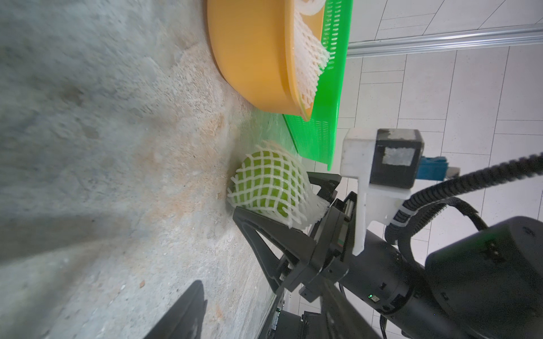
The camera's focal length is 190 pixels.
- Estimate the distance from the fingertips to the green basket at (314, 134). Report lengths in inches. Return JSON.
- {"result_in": 12.4}
